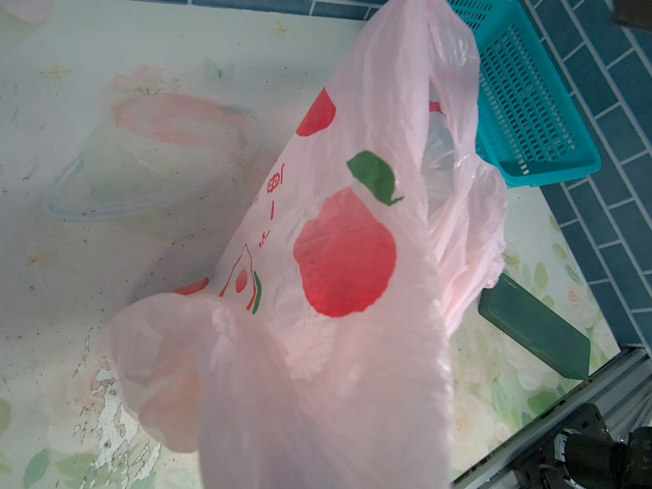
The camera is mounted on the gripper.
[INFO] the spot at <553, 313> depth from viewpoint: 0.486 m
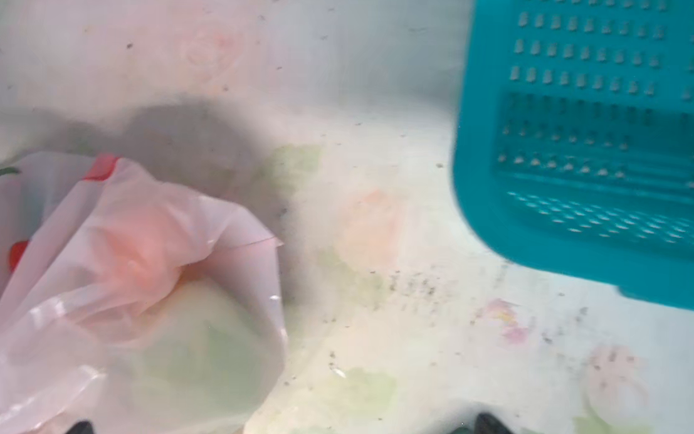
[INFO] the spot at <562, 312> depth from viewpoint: 0.271 m
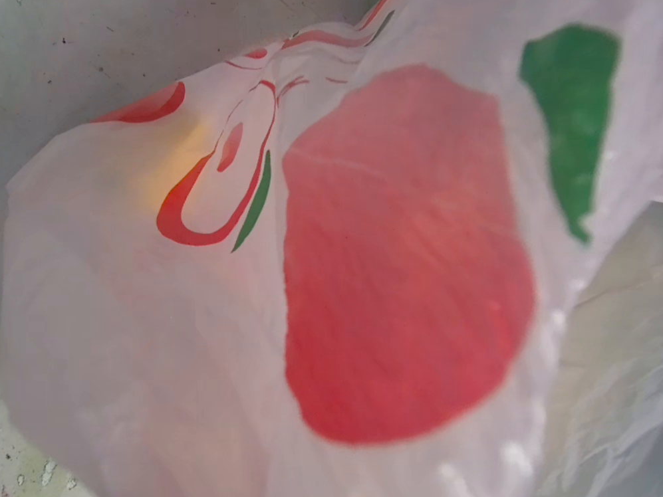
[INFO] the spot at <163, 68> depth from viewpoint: 0.282 m
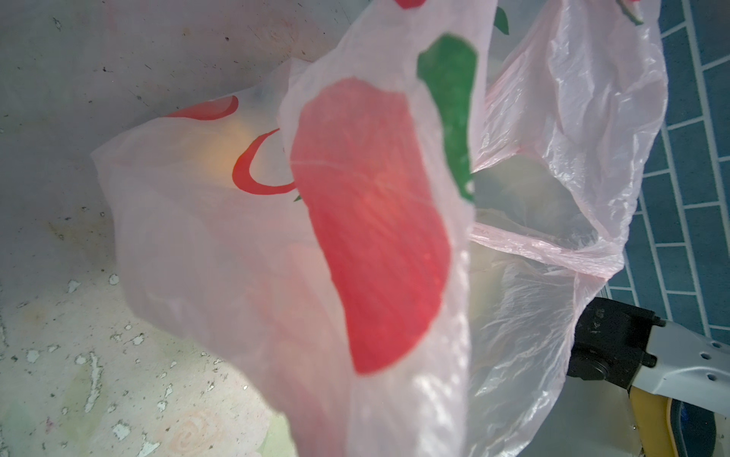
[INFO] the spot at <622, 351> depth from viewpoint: 0.264 m
